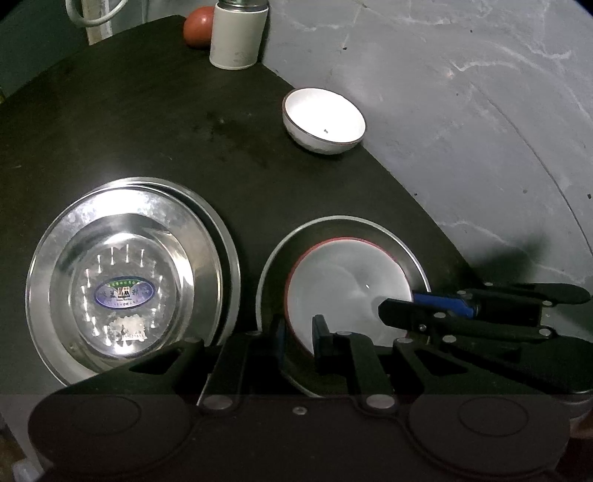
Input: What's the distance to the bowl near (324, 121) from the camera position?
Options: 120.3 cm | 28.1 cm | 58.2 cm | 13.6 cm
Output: 28.1 cm
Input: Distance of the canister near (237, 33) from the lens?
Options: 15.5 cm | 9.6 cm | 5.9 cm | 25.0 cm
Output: 25.0 cm
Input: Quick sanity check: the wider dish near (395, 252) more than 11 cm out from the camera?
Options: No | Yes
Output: Yes
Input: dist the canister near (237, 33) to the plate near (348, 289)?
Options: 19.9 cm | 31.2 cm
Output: 31.2 cm
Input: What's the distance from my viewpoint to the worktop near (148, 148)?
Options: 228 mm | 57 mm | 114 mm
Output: 228 mm
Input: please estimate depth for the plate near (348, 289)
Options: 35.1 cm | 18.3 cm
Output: 18.3 cm
